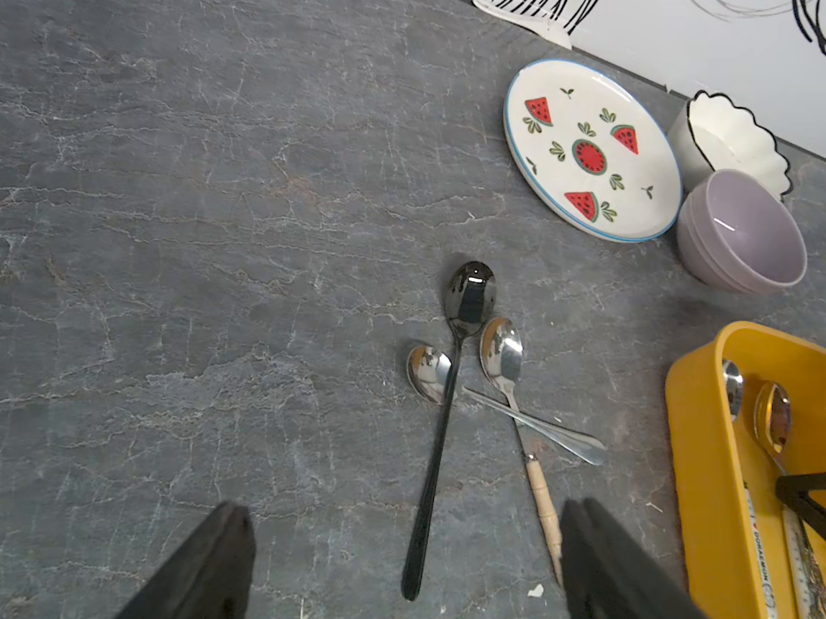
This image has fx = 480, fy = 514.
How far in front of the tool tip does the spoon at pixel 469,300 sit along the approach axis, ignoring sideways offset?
23.6 cm
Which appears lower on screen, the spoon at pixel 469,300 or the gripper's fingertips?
the gripper's fingertips
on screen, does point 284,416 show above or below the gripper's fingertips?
above
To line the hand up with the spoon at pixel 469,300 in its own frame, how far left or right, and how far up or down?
right by 4.8 cm, down by 10.4 cm
